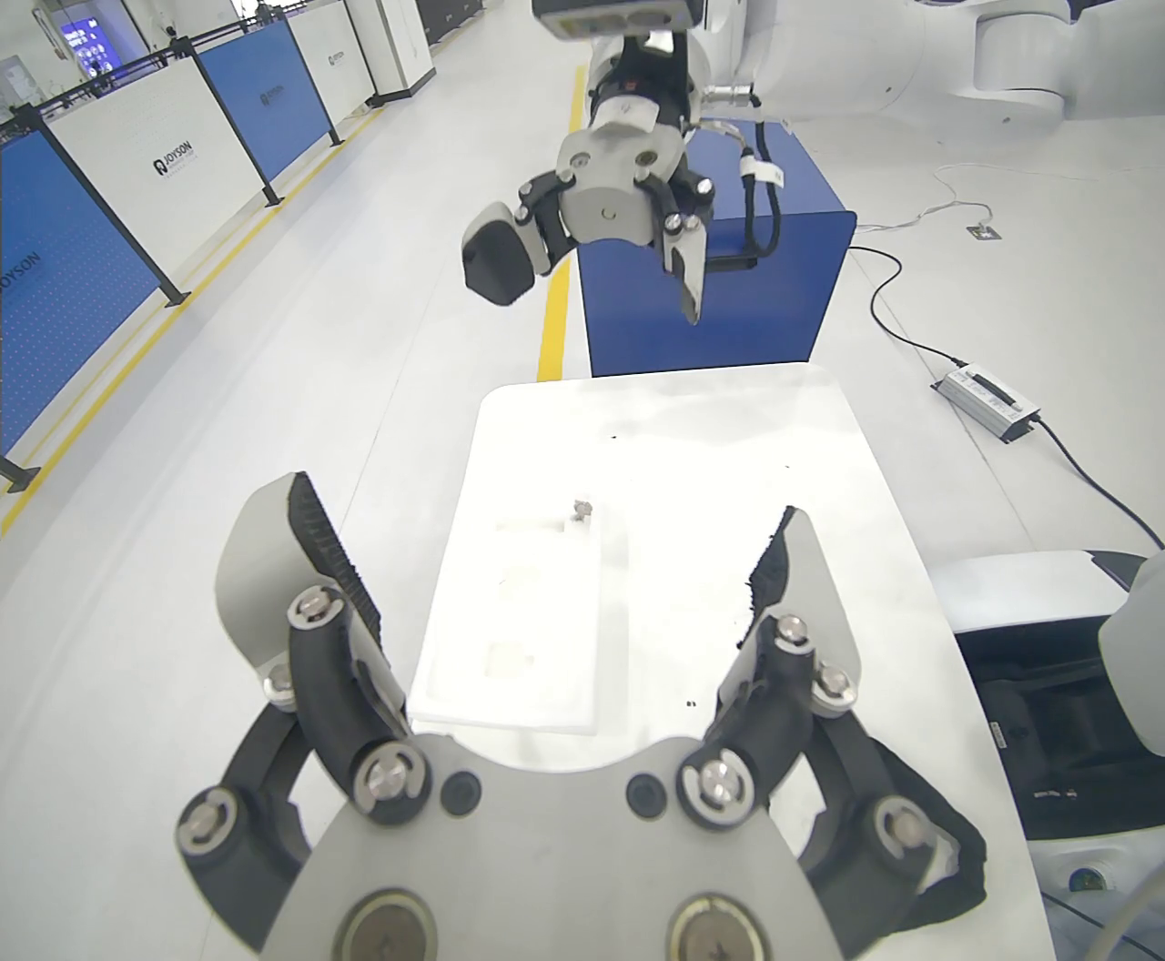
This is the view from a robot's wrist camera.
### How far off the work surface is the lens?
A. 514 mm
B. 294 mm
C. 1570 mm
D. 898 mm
A. 514 mm

